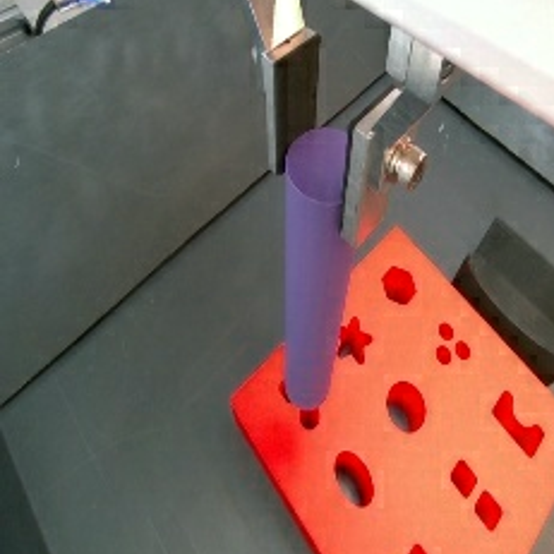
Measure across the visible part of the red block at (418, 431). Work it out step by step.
Real size: about 23.3 cm
Opposite edges: (306, 534), (510, 348)
Size in pixels = sqrt((510 - 306)^2 + (534 - 348)^2) = 276 px
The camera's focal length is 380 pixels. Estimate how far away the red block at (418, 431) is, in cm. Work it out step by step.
Depth = focal length * real size / size in pixels = 380 * 23.3 / 276 = 32.1 cm
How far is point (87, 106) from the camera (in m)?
0.378
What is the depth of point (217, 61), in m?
0.443
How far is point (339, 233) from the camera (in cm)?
15.7
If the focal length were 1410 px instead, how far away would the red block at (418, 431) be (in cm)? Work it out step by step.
Depth = focal length * real size / size in pixels = 1410 * 23.3 / 276 = 119.0 cm
